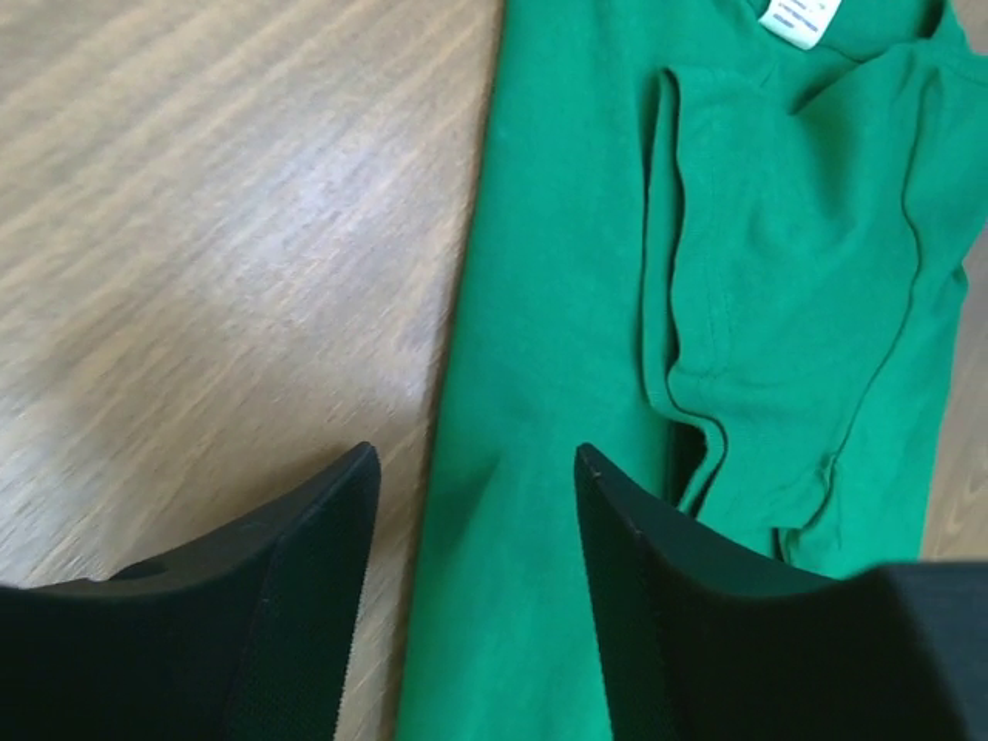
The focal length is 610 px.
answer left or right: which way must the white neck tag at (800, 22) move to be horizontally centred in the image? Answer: Left
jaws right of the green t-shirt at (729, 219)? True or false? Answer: False
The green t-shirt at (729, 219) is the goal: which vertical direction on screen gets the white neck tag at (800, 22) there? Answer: Down
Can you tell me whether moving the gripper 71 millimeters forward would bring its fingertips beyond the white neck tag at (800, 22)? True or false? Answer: False
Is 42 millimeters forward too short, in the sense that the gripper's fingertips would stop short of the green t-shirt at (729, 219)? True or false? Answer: True
